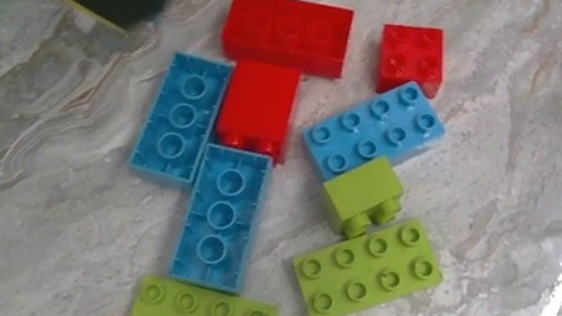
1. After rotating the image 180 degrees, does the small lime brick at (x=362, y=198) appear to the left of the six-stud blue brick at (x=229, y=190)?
yes
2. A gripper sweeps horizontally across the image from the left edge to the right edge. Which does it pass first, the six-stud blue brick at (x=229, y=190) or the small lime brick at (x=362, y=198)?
the six-stud blue brick
